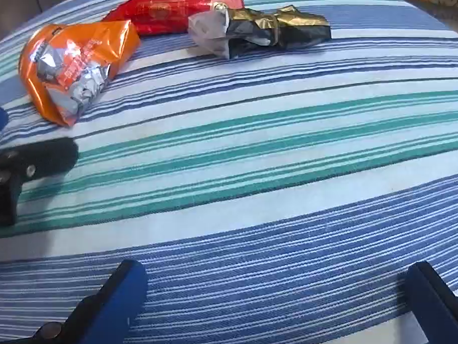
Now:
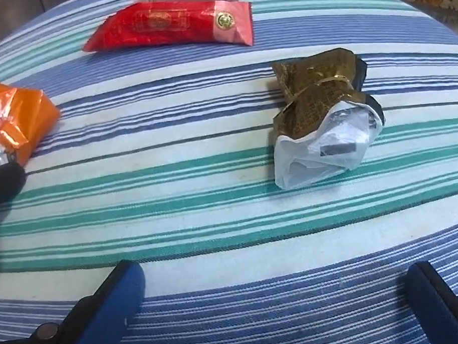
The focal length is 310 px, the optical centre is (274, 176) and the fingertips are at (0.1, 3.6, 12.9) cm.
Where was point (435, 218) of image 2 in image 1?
[413, 174]
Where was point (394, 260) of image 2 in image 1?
[375, 208]
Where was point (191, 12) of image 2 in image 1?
[189, 2]
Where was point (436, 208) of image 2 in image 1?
[414, 166]
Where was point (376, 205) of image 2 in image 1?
[358, 162]
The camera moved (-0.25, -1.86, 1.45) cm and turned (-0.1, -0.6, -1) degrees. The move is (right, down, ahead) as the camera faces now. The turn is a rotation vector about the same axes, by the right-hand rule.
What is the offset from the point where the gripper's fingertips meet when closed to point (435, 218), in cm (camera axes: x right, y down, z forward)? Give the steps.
Match in image 1: (413, 174)
Lens distortion: too large to triangulate
Estimated depth ~ 12.2 cm
Right of the camera ~ 7.1 cm
Down from the camera ~ 1.9 cm
Offset = (right, down, depth) - fingertips = (7.1, 1.9, 12.2) - (0.1, 3.6, 12.9) = (7.0, -1.7, -0.7) cm
Between the fingers? no
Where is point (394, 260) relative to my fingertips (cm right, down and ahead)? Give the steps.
Match in image 1: (375, 208)
Lens distortion: too large to triangulate
Estimated depth ~ 11.1 cm
Right of the camera ~ 4.7 cm
Down from the camera ~ 3.3 cm
Offset = (right, down, depth) - fingertips = (4.7, 3.3, 11.1) - (0.1, 3.6, 12.9) = (4.6, -0.3, -1.8) cm
Between the fingers? maybe
